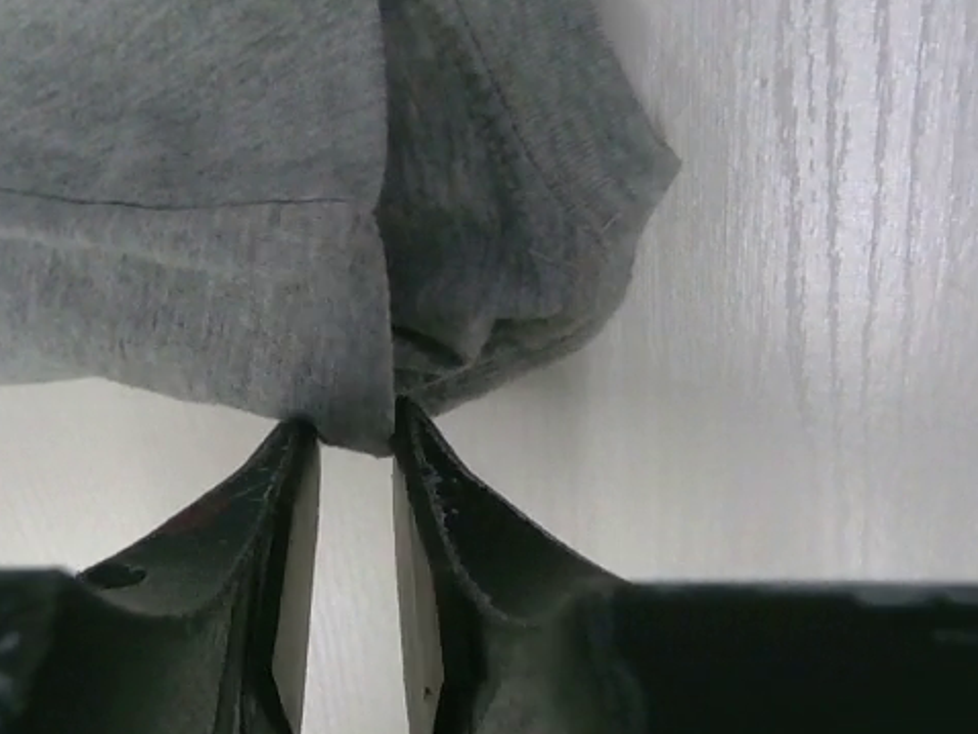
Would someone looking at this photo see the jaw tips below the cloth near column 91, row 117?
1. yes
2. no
1
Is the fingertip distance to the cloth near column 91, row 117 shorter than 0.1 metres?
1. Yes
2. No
1
